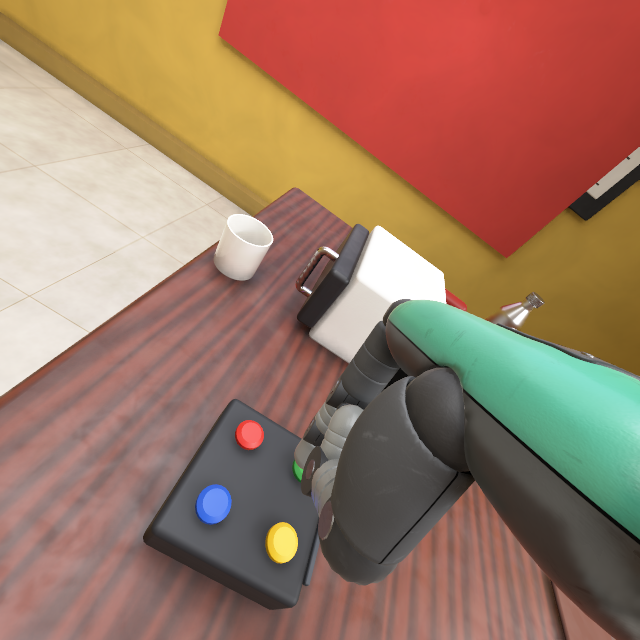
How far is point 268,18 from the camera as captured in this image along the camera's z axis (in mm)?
1667

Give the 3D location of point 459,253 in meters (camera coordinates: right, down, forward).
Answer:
(0.942, -0.449, 2.136)

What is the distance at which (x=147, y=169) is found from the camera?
6.587ft

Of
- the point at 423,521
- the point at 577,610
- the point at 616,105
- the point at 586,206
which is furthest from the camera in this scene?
the point at 586,206

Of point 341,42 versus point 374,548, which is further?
point 341,42

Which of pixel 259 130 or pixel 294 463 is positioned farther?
pixel 259 130

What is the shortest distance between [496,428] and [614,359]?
302.8 cm

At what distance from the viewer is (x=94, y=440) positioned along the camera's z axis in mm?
349

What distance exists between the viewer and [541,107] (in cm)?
157.9

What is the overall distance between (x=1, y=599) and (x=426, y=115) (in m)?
2.154

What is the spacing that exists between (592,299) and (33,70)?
392.4cm

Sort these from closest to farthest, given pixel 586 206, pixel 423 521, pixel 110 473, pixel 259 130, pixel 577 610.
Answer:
pixel 423 521
pixel 110 473
pixel 577 610
pixel 586 206
pixel 259 130

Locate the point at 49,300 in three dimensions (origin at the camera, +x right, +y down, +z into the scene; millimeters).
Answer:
(-1021, -74, 1193)

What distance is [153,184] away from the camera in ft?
6.381

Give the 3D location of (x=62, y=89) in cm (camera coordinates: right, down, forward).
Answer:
(-168.8, -151.1, 207.3)

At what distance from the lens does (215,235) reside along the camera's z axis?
6.386 feet

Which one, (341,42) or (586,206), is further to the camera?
(586,206)

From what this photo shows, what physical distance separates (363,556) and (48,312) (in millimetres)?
1473

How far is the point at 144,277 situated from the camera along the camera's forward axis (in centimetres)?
148.1

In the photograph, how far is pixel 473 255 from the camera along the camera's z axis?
2119 mm

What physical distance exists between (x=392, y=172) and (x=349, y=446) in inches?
84.19

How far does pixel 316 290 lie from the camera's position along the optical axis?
1.845ft

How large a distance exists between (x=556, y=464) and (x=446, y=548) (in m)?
0.565
